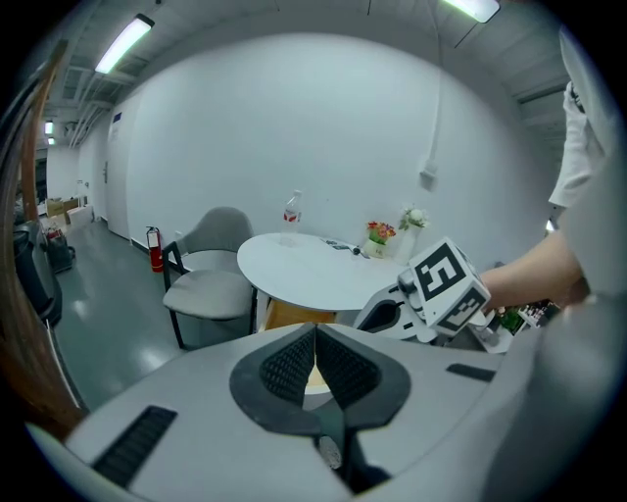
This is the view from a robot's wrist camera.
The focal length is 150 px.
* **farther target (point <248, 190>, point <302, 252>):** Point <248, 190>.
* **distance between point <386, 155> and point <248, 190>:** 0.86 meters.
* **3D dist point <282, 194> to point <445, 263>:** 0.87 meters.
* **depth reading for point <217, 291>:** 0.68 meters.
* **lens-to-point <445, 263> distance:** 0.13 meters.
* **distance point <217, 291> to point <302, 252>:** 0.50 meters.
